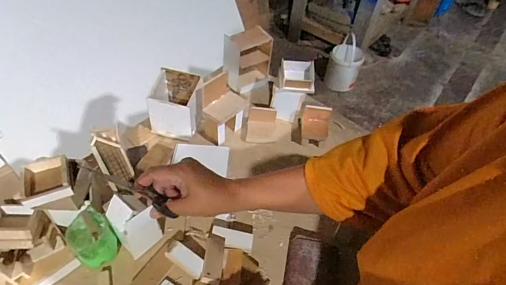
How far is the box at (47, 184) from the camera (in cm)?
44.4
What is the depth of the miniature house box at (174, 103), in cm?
63.6
